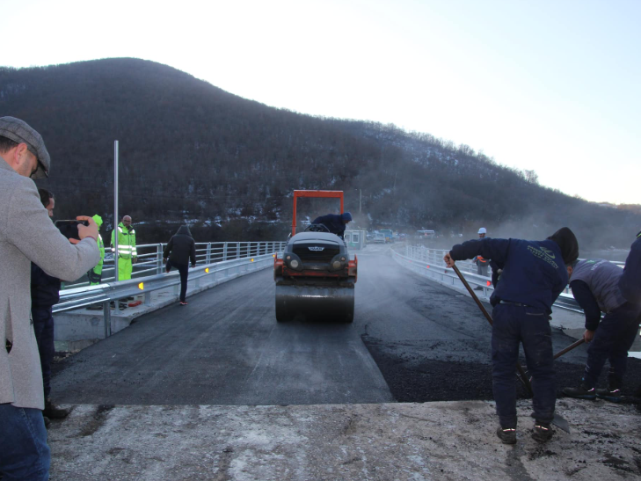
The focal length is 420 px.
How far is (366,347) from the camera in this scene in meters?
6.44

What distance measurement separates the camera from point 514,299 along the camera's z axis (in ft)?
11.4

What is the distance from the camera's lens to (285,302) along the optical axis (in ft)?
25.7

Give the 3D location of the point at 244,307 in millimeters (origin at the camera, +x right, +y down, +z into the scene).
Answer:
(-1737, 1524, 9742)

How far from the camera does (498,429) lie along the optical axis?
3477 millimetres

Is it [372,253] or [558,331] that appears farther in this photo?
[372,253]

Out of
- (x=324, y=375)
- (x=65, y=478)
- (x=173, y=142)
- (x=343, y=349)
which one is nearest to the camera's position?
(x=65, y=478)

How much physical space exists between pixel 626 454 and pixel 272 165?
222 ft

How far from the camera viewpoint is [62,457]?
10.3ft

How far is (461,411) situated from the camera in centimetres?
402

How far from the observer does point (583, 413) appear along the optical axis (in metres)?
4.03

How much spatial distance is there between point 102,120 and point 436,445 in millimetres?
57288

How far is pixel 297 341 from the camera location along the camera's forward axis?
22.2 ft

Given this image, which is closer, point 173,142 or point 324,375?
point 324,375

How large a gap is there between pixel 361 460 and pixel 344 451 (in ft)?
0.56

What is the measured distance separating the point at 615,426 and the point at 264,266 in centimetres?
1906

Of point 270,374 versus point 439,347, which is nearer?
point 270,374

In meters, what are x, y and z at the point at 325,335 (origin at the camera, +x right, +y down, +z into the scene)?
(0.09, 1.62, 7.24)

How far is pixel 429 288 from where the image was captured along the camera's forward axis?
45.5 ft

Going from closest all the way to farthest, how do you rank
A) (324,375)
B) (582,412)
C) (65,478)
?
(65,478)
(582,412)
(324,375)

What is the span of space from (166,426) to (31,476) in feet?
6.59

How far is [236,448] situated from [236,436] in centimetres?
19

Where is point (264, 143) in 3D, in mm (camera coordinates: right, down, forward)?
(-9535, -16475, 72665)
